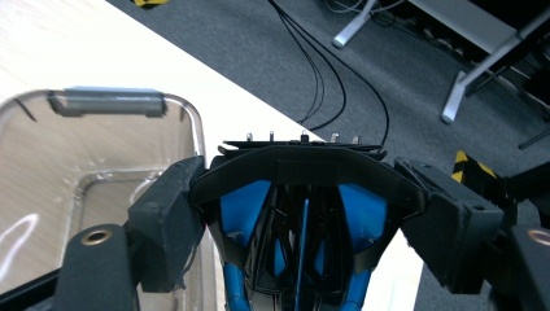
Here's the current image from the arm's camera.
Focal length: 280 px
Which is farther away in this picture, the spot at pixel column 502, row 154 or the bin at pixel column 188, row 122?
The more distant is the spot at pixel column 502, row 154.

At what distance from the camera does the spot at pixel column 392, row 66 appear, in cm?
Looks like 171.7 centimetres.

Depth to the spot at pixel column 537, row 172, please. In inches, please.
45.0 inches from the camera.

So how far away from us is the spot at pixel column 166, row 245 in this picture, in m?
Around 0.067 metres.

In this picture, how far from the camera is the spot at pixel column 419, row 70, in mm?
1776 millimetres.

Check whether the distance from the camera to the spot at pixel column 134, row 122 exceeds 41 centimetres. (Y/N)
N.

